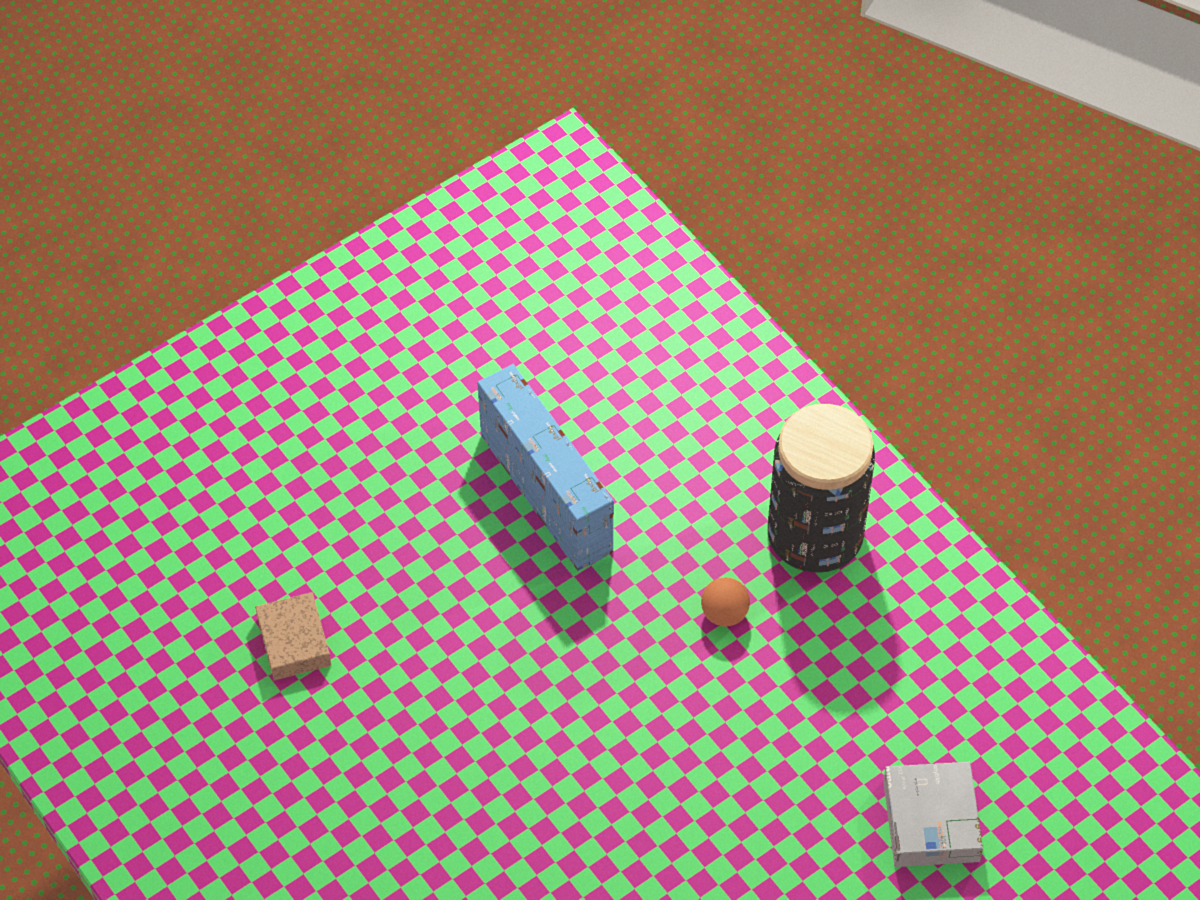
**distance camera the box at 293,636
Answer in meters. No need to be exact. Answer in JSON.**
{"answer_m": 2.5}

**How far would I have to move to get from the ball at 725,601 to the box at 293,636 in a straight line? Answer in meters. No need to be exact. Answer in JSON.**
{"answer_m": 0.4}

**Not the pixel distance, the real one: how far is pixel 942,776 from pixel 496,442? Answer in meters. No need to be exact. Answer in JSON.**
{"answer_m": 0.5}

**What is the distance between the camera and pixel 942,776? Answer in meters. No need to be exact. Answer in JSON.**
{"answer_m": 2.4}

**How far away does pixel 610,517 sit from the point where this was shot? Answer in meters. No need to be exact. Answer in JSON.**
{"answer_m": 2.5}

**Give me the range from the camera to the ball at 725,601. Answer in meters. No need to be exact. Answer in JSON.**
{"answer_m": 2.5}

